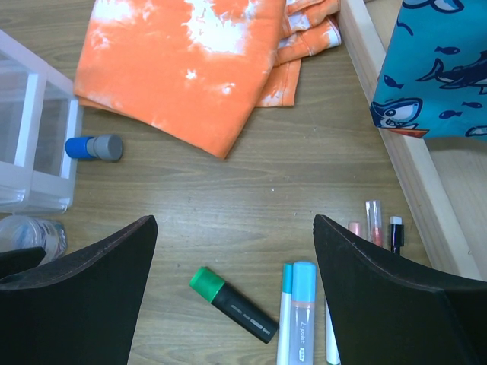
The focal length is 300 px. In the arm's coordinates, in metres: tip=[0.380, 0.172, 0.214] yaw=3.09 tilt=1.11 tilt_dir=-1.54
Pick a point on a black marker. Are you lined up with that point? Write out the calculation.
Black marker: at (207, 283)
Where the gripper would land, going straight down: (269, 240)
Gap right in the picture ≈ -0.068 m
Gap up in the picture ≈ -0.045 m
Picture right, in the arm's axes = (cos(yaw), sin(yaw)) = (cos(3.09), sin(3.09)) = (-0.999, 0.052)
Picture up, in the arm's axes = (-sin(yaw), cos(yaw)) = (-0.052, -0.999)
Move = gap right × picture right + gap up × picture up = -0.068 × (-0.999, 0.052) + (-0.045) × (-0.052, -0.999) = (0.070, 0.041) m
Target = tip + move = (0.380, 0.172) + (0.070, 0.041) = (0.450, 0.213) m
Distance to move = √(0.070² + 0.041²) = 0.081 m
Lined up (within 0.02 m)? 0.081 ≥ 0.02, so no
